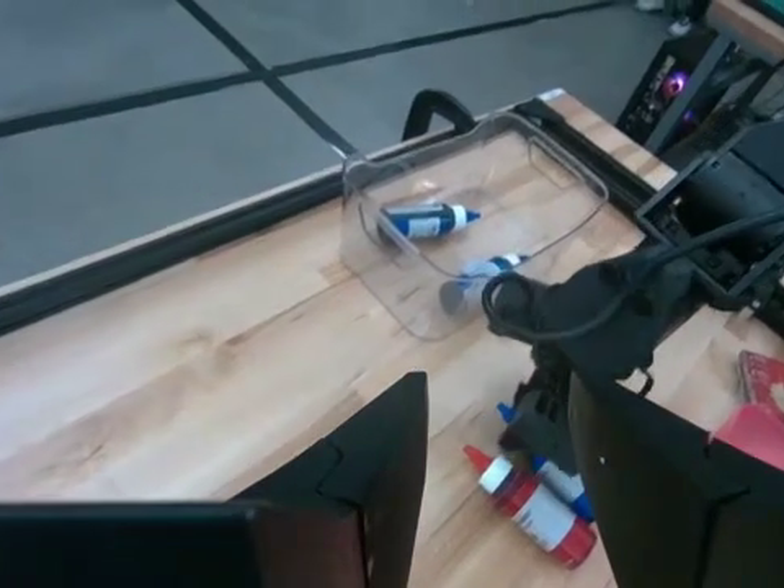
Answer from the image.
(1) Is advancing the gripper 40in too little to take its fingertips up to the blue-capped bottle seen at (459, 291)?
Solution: No
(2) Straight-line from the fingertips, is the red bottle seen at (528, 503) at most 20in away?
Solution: Yes
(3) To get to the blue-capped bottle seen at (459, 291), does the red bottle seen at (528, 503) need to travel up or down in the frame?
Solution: Up
